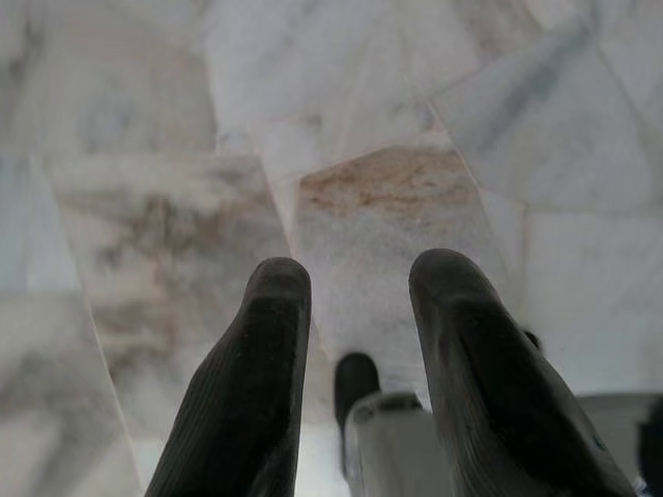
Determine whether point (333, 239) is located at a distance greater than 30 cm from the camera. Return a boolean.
true
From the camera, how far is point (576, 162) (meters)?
about 0.691 m
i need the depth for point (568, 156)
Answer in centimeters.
about 69.0 cm
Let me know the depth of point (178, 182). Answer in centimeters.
about 65.6 cm
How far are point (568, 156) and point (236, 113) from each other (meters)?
about 0.549 m
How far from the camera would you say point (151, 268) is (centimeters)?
about 64.3 cm
